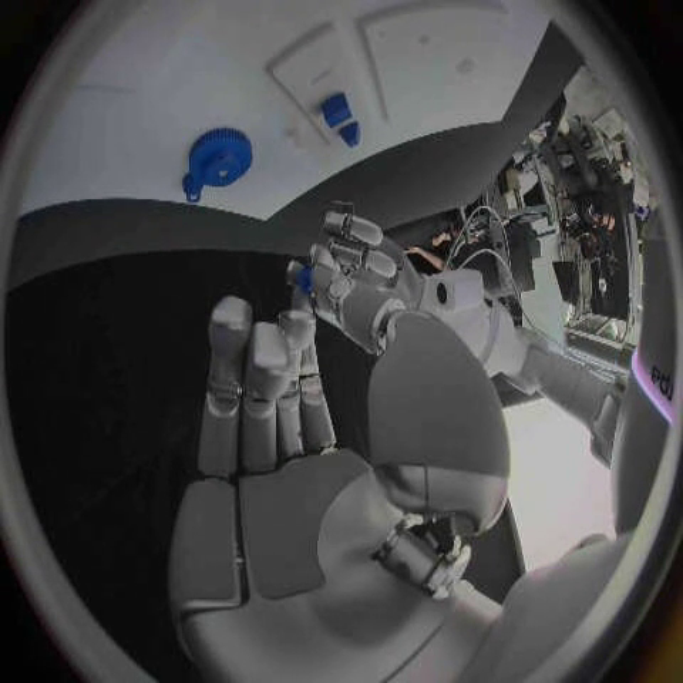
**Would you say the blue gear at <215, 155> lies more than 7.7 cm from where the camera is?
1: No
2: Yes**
2: Yes

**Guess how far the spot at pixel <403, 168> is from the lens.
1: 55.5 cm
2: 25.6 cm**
2: 25.6 cm

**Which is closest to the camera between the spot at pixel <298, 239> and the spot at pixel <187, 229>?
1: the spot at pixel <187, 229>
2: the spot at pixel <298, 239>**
1: the spot at pixel <187, 229>

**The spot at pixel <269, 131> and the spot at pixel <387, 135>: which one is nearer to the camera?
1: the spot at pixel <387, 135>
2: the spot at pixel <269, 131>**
2: the spot at pixel <269, 131>

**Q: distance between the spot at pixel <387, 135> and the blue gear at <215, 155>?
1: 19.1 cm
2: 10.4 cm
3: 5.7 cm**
1: 19.1 cm

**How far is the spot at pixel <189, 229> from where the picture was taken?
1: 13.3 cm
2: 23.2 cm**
2: 23.2 cm

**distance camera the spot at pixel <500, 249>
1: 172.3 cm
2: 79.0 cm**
2: 79.0 cm

